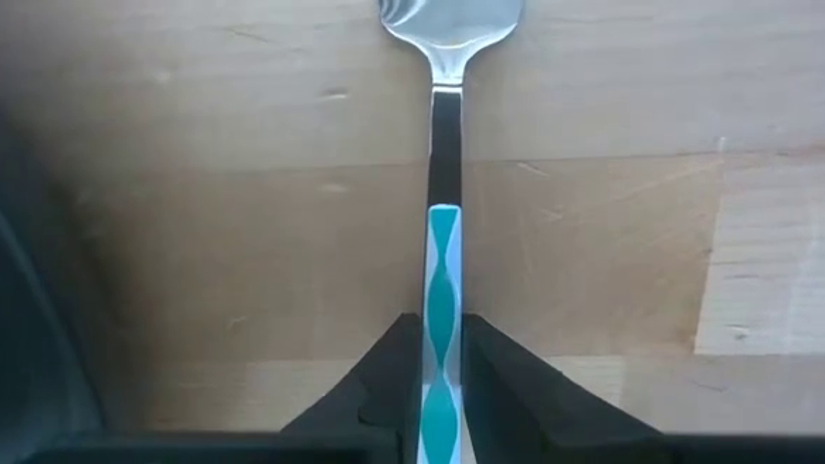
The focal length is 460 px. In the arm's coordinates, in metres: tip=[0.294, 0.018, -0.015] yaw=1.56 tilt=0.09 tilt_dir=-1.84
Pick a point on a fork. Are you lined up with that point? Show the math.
Fork: at (442, 269)
Going straight down, the gripper lands at: (448, 332)
Offset right in the image ≈ -0.001 m
Offset up in the image ≈ 0.019 m
Image right, in the arm's axes = (cos(yaw), sin(yaw)) = (cos(1.56), sin(1.56)) = (0.011, 1.000)
Image up, in the arm's axes = (-sin(yaw), cos(yaw)) = (-1.000, 0.011)
Move = offset right × image right + offset up × image up = -0.001 × (0.011, 1.000) + 0.019 × (-1.000, 0.011) = (-0.019, -0.001) m
Target = tip + move = (0.294, 0.018) + (-0.019, -0.001) = (0.275, 0.017) m
Length of the move = √((-0.019)² + (-0.001)²) = 0.019 m
Lined up (within 0.02 m)? 0.019 < 0.02, so yes
